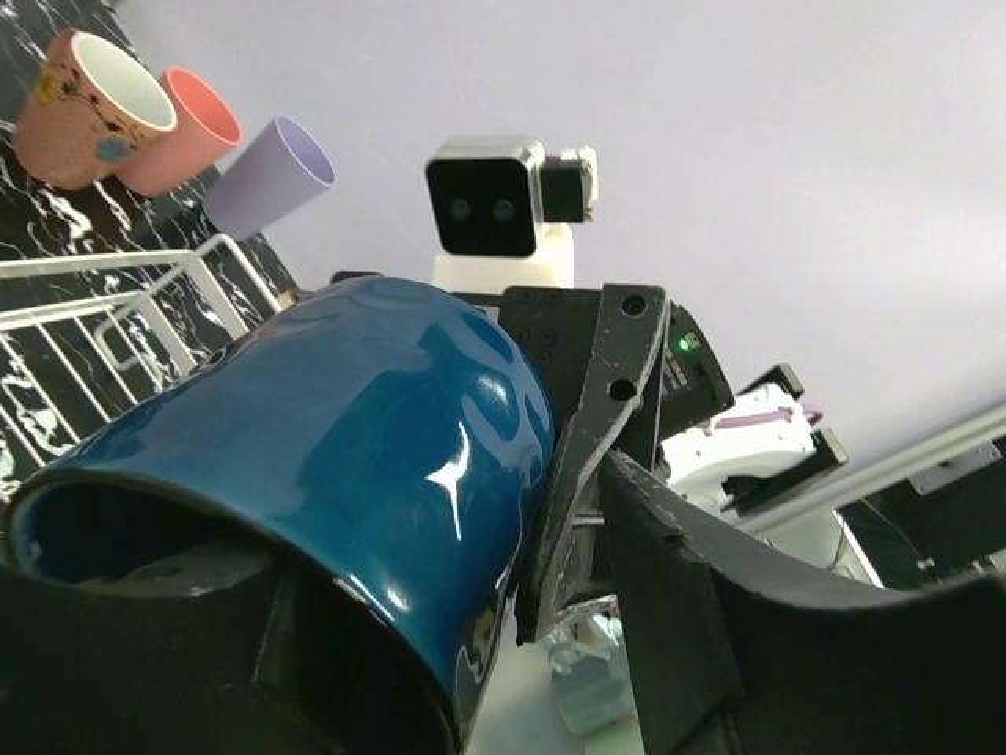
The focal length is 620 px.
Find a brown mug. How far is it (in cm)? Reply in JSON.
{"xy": [96, 109], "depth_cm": 43.9}
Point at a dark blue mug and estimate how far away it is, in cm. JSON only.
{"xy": [374, 431], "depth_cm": 10.4}
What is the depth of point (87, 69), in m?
0.46
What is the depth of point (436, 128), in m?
0.75
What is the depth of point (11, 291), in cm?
40.8
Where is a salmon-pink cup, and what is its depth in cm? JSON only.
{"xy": [208, 132], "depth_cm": 53.4}
